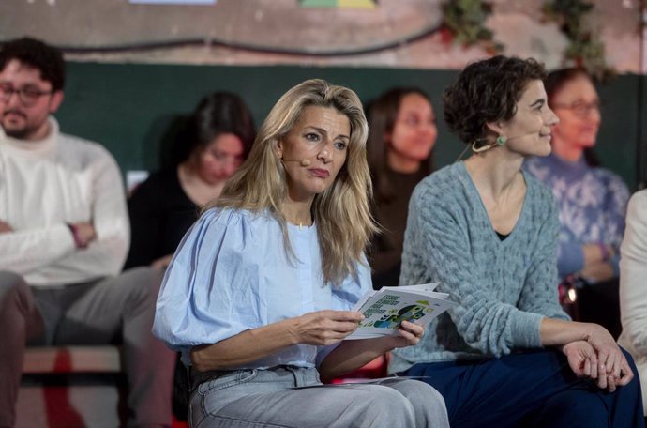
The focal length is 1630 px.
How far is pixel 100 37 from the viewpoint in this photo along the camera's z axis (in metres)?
7.63

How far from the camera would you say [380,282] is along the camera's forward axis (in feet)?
24.6

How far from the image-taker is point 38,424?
6260 millimetres

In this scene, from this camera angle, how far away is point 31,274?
22.5 ft

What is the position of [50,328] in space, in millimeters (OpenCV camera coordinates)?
(-1096, 457, 6524)

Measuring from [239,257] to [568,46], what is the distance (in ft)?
15.3

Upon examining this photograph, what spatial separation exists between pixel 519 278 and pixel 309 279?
2.98 ft

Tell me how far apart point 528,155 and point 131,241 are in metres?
2.83

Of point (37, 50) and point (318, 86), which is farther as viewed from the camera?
point (37, 50)

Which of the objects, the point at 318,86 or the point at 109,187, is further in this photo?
the point at 109,187

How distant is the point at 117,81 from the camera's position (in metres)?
7.67

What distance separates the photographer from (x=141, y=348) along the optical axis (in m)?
6.22

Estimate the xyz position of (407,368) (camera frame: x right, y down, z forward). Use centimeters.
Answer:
(25, 46, 480)

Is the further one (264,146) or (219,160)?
(219,160)

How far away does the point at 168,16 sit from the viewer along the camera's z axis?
7718 mm

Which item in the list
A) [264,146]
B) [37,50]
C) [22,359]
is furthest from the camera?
[37,50]

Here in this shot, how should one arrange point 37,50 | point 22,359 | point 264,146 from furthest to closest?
point 37,50 → point 22,359 → point 264,146

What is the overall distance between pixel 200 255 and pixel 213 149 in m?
3.63

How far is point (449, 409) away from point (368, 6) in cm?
379

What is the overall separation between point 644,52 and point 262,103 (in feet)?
6.85

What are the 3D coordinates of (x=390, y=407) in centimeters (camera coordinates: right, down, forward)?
(15, 44, 373)

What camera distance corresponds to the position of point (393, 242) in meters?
7.67

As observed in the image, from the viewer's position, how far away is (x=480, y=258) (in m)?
4.77
